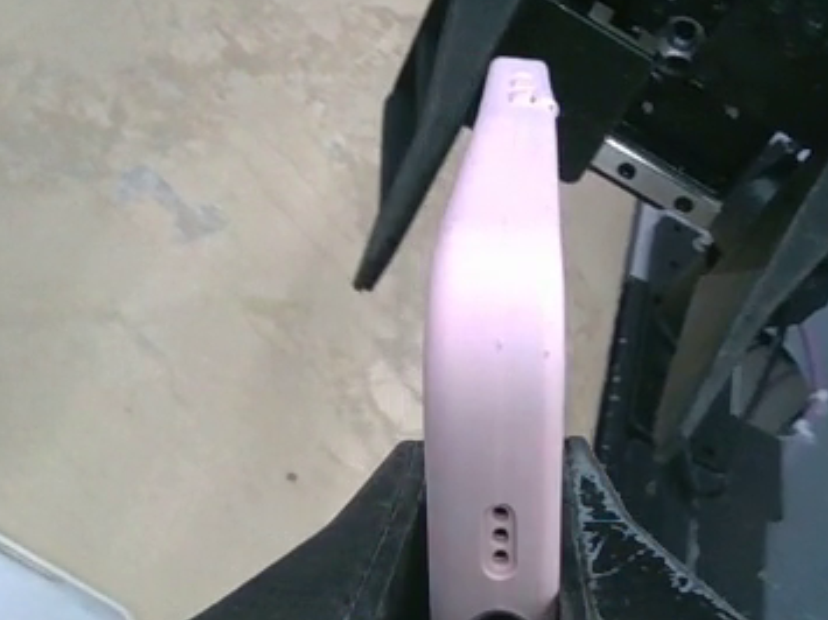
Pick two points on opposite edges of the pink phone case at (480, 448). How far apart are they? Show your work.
Actual size ~ 1.2 cm
Edges: (425, 448), (560, 448)
Size in pixels = 560 - 425 = 135 px
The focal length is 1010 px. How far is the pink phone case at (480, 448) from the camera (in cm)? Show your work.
Depth = focal length * actual size / size in pixels = 1010 * 1.2 / 135 = 9.0 cm
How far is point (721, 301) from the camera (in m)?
0.257
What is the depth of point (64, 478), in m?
0.409
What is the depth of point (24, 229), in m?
0.467
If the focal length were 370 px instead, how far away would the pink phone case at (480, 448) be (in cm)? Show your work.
Depth = focal length * actual size / size in pixels = 370 * 1.2 / 135 = 3.3 cm
